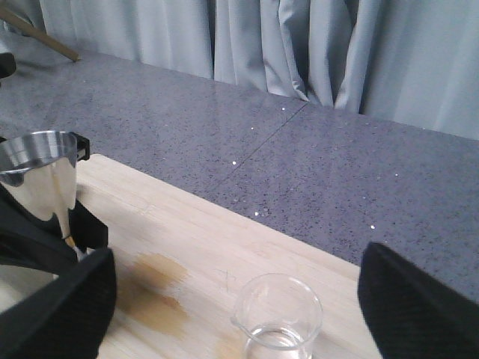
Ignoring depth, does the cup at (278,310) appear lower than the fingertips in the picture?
yes
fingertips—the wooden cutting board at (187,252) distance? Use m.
0.217
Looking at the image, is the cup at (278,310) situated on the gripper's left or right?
right
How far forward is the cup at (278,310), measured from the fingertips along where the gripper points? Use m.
0.090
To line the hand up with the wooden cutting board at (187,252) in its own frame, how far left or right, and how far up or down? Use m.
left: 0.047 and down: 0.110
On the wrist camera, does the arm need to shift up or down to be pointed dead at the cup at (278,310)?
down
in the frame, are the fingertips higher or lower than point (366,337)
higher
